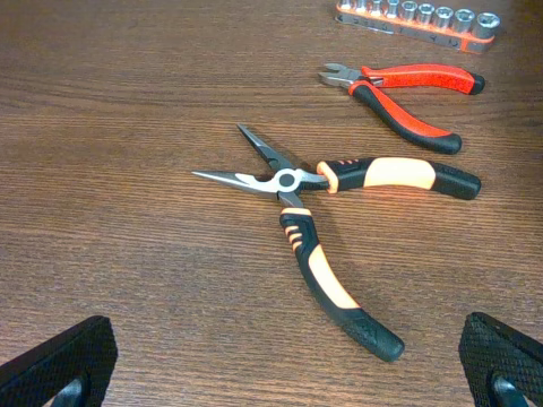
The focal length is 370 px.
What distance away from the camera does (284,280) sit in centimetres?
19.8

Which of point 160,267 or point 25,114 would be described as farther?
point 25,114

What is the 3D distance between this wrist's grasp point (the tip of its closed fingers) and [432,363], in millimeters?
112

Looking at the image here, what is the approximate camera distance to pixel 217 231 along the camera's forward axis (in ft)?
0.72

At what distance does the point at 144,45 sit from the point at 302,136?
0.17 m

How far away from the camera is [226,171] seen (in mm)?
239

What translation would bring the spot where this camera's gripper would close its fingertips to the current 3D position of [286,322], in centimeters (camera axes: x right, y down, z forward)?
(0.4, 2.7, 9.2)

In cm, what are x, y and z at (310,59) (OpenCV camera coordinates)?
(3.0, -11.1, 28.2)

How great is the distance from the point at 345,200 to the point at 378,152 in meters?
0.04

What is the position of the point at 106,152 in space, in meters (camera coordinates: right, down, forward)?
(-0.113, -0.036, 0.259)

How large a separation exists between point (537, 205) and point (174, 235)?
211 millimetres

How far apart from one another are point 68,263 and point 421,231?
0.671 feet

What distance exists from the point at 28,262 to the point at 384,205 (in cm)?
21.3

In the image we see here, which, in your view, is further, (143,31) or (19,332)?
(143,31)

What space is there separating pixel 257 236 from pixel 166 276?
5.5cm

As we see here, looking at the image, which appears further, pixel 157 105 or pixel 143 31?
pixel 143 31

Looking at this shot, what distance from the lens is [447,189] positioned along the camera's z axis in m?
0.20

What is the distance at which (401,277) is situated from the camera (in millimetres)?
191

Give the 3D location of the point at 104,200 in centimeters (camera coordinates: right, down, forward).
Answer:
(-10.6, -0.2, 23.9)

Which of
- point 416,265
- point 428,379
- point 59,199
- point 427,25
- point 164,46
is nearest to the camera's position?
point 428,379

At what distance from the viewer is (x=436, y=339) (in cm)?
17.4

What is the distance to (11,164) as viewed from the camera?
0.26 meters

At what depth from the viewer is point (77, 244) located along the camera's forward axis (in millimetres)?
225

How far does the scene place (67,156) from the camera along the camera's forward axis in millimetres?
261

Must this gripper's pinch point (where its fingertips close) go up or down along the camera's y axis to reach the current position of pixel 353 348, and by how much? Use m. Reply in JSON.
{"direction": "down", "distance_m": 0.037}

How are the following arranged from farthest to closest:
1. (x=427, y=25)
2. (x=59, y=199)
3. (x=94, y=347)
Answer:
(x=427, y=25) → (x=59, y=199) → (x=94, y=347)

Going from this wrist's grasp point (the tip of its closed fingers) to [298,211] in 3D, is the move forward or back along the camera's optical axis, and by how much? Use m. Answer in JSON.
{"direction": "forward", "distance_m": 0.104}
